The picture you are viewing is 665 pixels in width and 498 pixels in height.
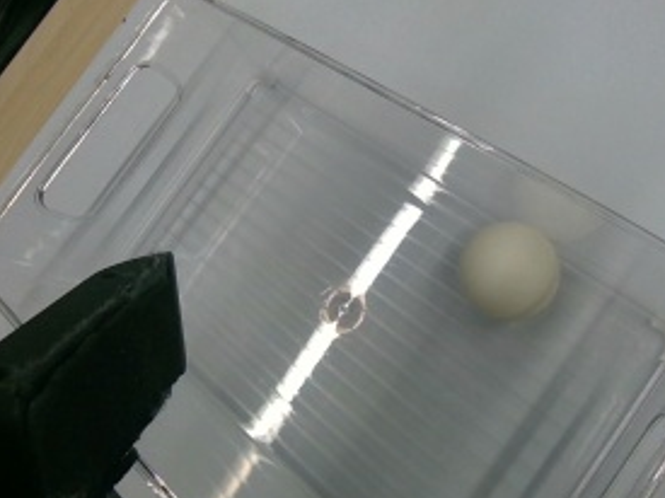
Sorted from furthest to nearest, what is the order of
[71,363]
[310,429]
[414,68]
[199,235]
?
[199,235] → [414,68] → [310,429] → [71,363]

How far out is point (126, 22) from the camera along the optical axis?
1.216 ft

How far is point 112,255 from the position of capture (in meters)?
0.33

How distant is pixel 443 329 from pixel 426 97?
12.1 centimetres

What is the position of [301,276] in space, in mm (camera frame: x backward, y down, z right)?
(-275, 14, -15)

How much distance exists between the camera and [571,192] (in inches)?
9.16

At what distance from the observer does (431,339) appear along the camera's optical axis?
242 mm

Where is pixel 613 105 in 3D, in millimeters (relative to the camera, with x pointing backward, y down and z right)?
(-234, -68, 133)

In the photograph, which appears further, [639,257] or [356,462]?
[356,462]

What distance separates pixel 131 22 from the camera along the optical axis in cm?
36.8

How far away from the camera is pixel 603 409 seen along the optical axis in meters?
0.21

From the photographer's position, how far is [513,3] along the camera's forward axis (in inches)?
10.39

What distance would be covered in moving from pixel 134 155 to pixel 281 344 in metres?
0.16

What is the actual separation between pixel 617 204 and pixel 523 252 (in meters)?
0.06

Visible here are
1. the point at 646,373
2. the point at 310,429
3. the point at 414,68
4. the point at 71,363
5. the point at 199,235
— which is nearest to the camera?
the point at 71,363

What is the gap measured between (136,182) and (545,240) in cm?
24.0

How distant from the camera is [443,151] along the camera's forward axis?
0.26 meters

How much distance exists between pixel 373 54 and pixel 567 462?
0.23 m

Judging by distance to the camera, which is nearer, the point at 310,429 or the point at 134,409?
the point at 134,409

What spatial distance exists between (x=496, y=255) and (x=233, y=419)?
15.5 centimetres

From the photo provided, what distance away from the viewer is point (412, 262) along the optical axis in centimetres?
25.4

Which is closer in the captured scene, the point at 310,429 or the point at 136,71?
the point at 310,429

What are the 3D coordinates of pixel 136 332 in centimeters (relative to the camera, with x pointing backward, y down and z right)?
(-7.8, 1.2, -2.7)
